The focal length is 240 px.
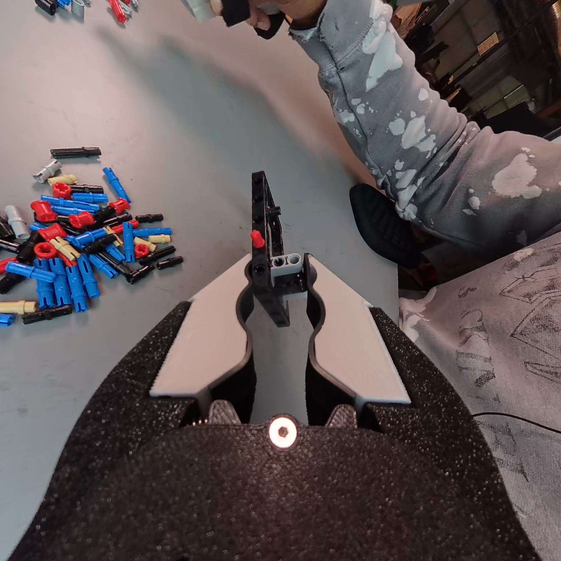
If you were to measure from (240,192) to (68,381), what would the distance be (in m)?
0.18

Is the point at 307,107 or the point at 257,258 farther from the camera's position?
the point at 307,107

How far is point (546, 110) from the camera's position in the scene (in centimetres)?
419.9

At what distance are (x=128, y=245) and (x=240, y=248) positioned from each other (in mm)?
82

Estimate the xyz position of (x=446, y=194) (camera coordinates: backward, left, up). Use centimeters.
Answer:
(-33.1, -23.4, 12.2)

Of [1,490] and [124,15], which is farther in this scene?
[124,15]

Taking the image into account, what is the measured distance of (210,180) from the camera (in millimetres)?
203

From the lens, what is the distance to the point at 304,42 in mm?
255

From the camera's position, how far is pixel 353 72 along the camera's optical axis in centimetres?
26.6

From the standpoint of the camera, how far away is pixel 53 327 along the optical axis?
0.11m

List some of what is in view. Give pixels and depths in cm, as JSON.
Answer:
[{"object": "grey block", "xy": [285, 262], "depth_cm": 12.3}, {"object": "small red pin", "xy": [256, 236], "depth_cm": 11.5}]

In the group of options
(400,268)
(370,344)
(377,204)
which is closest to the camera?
(370,344)

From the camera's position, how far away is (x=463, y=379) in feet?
0.74

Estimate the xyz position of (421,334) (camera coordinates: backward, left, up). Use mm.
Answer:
(-276, -165, -64)

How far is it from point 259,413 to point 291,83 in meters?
0.47

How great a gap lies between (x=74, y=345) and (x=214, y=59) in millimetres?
327

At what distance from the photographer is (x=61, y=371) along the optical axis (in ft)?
0.35

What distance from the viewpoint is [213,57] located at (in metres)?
0.27
